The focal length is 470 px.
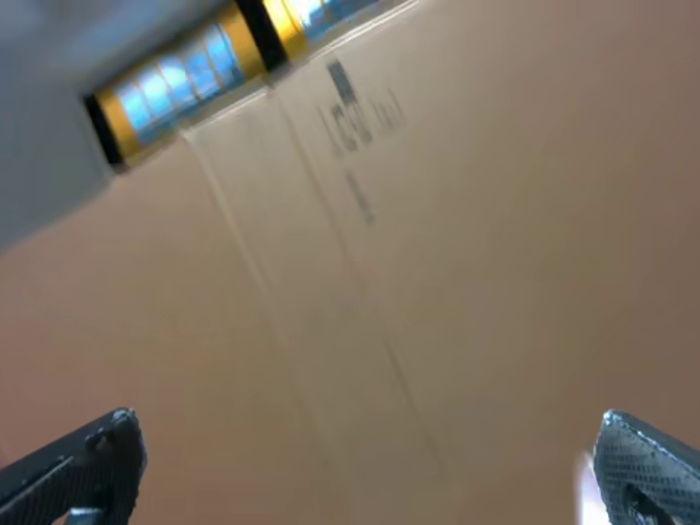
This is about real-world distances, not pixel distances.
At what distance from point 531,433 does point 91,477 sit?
25.23 inches

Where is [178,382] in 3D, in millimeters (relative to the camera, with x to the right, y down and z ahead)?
(-276, 195, 774)

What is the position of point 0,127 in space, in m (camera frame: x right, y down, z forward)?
(-1.889, -0.731, 2.608)

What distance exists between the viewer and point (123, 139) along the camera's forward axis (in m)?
2.522

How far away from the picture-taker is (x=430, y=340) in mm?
651

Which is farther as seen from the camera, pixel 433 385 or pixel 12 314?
pixel 12 314

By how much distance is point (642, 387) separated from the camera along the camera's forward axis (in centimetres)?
57.7

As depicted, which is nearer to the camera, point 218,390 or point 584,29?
point 584,29

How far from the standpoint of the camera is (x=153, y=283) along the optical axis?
2.535ft

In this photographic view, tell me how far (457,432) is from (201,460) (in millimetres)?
416

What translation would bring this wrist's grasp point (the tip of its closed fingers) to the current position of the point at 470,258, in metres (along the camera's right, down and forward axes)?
(0.158, -0.039, 0.533)

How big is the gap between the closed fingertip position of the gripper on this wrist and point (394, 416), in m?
0.610

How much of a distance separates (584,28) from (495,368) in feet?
1.462

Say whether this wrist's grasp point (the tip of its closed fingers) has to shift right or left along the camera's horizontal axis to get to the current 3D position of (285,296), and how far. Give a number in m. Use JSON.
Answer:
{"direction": "left", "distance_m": 0.099}

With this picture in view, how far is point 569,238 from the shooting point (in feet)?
1.936

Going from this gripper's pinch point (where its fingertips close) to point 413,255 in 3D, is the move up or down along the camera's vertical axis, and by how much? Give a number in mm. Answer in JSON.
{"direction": "up", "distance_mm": 44}

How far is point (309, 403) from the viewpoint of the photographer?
0.709m

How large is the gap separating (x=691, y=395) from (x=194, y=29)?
2552 millimetres

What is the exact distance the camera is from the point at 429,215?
64.0 centimetres

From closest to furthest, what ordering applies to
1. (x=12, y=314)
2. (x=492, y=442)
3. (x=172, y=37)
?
1. (x=492, y=442)
2. (x=12, y=314)
3. (x=172, y=37)

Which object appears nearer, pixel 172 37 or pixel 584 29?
pixel 584 29

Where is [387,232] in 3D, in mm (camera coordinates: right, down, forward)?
(52, -42, 658)

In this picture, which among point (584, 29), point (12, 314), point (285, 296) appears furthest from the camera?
point (12, 314)

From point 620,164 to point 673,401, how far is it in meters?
0.302

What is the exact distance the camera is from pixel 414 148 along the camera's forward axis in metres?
0.639

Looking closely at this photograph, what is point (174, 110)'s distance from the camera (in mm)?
2443

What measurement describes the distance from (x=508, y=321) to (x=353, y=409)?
0.255 meters
